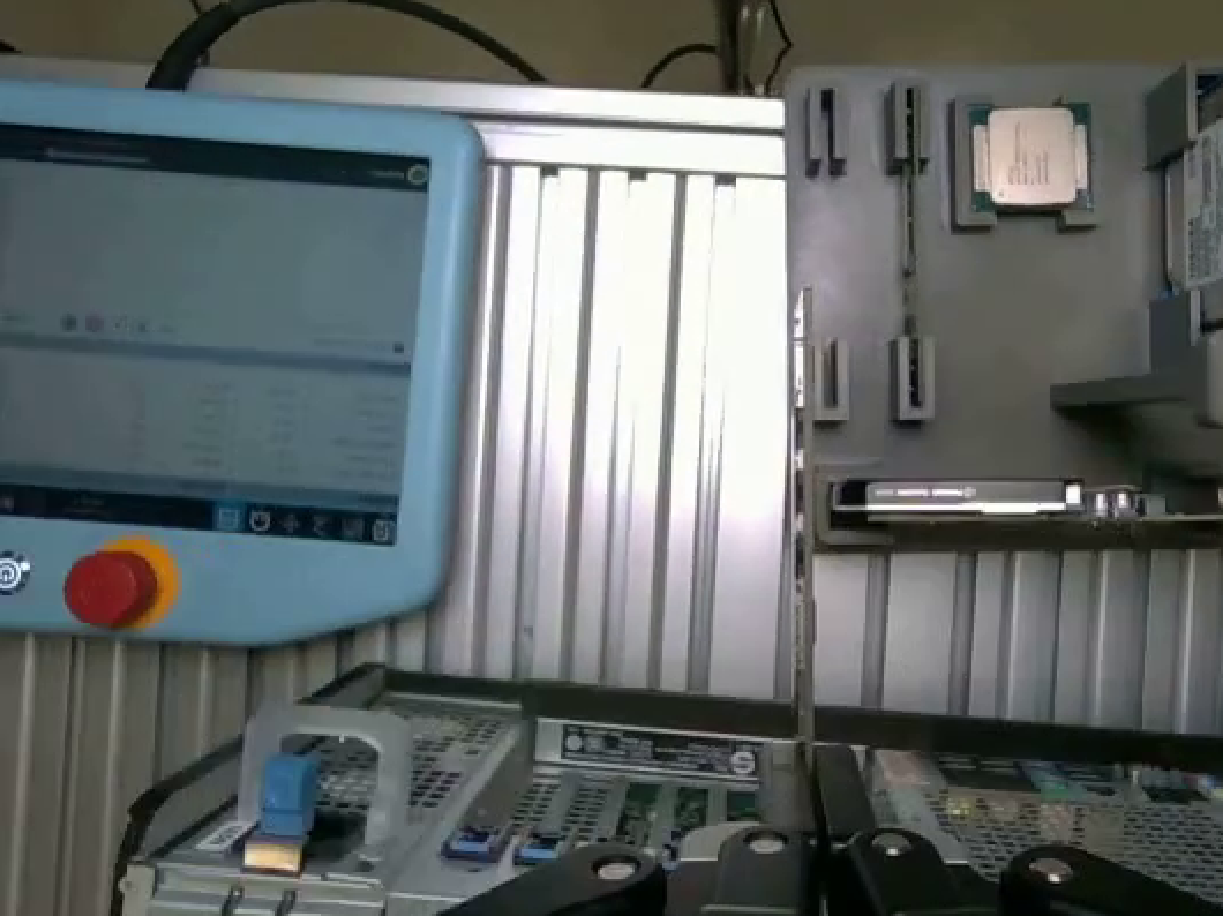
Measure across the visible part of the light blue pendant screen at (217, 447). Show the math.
True size ≈ 22.6 cm
Edge pixels: (203, 641), (243, 98)
Size in the image = √((243 − 203)² + (641 − 98)²) = 544 px
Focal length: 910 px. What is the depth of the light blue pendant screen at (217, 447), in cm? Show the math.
Depth = focal length × true size ÷ size in the image = 910 × 22.6 ÷ 544 = 37.8 cm
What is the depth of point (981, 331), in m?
0.406
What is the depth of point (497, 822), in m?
0.297
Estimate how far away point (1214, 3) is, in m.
1.276
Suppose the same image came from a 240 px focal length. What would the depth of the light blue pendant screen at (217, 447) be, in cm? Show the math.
Depth = focal length × true size ÷ size in the image = 240 × 22.6 ÷ 544 = 10.0 cm
